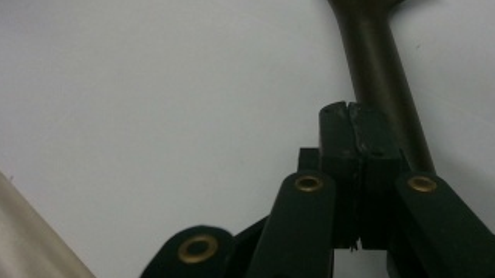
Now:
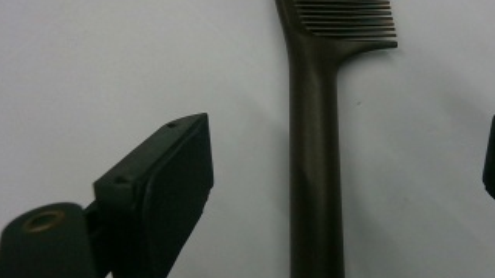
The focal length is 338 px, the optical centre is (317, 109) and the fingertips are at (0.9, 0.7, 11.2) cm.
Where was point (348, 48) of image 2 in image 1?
out of view
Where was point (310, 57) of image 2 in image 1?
[357, 6]
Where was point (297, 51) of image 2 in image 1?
[343, 4]
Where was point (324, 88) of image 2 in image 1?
[376, 28]
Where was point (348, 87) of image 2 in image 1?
[404, 34]
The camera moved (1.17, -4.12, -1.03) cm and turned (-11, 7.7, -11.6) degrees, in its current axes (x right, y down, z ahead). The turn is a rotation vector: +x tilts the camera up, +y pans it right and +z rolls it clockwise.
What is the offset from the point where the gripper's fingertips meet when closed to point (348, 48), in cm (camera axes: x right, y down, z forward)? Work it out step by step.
In image 1: out of view, so can't triangulate
Depth by eye: about 13.7 cm
Right of the camera = (x - centre x) * depth / focal length = (348 - 317) * 13.7 / 338 = 1.3 cm
Down from the camera = (y - centre y) * depth / focal length = (48 - 109) * 13.7 / 338 = -2.5 cm
From the fingertips = (right, down, depth) - fingertips = (1.3, -2.5, 13.7) - (0.9, 0.7, 11.2) = (0.4, -3.2, 2.5) cm
Would closing now pinch that exact spot? no
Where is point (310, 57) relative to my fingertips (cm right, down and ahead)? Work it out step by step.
In image 1: (357, 6)
Lens distortion: small
With the camera's turn undone = (357, 6) rotated by (11, -7.7, 11.6) degrees = (341, -62)
Disparity in y = -62 - 57 = -119 px
Pixels from centre = -62 - 109 = -171 px
Depth = (focal length * move down - pixels from centre * move ahead) / disparity = (338 * (-4.12) - (-171) * (-1.03)) / (-119) = (-1392.56 - 176.13) / (-119) = -1568.69 / (-119) = 13.2 cm
Right of the camera = (x - centre x) * depth / focal length = (310 - 317) * 13.2 / 338 = -0.3 cm
Down from the camera = (y - centre y) * depth / focal length = (57 - 109) * 13.2 / 338 = -2.0 cm
From the fingertips = (right, down, depth) - fingertips = (-0.3, -2.0, 13.2) - (0.9, 0.7, 11.2) = (-1.2, -2.7, 2.0) cm
Would closing now pinch that exact spot? no
